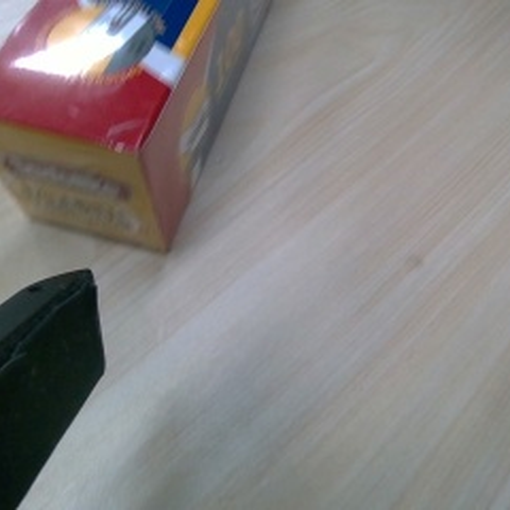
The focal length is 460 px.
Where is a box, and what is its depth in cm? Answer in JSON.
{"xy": [92, 105], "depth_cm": 12.5}
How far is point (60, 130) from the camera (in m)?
0.121
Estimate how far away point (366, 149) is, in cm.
19.7
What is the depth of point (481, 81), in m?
0.225
